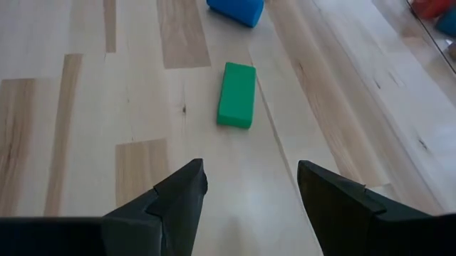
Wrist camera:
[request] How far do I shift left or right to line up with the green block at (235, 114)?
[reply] 7 mm to the left
